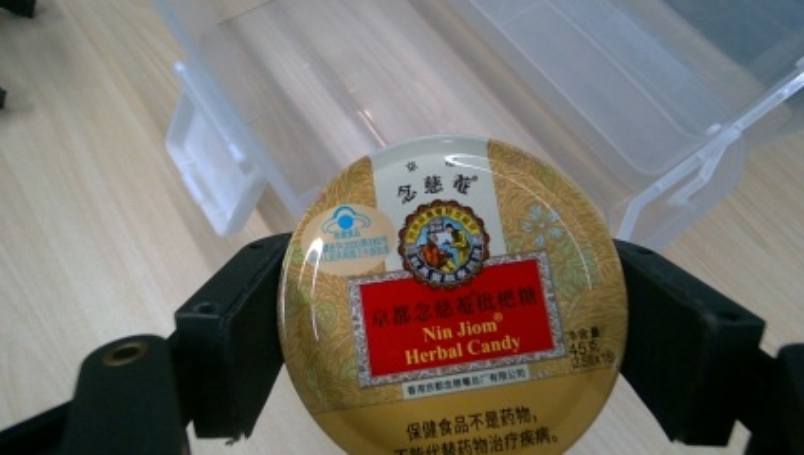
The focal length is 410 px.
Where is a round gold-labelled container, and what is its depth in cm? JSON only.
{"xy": [454, 306], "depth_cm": 7.7}
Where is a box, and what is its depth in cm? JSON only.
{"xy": [634, 88], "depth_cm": 32.4}
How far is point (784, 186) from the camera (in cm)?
29.9
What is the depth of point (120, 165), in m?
0.276
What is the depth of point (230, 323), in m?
0.065
